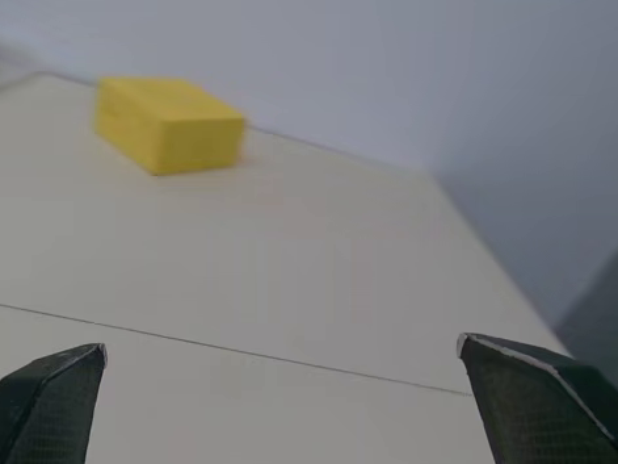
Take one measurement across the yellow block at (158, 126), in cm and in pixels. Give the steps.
Real size ≈ 13.8 cm
Endpoints: (95, 124), (245, 129)
Size in pixels = √((245 - 95)² + (129 - 124)²) = 150 px
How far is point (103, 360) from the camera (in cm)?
10.5
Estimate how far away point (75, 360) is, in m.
0.087
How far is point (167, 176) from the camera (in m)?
0.451
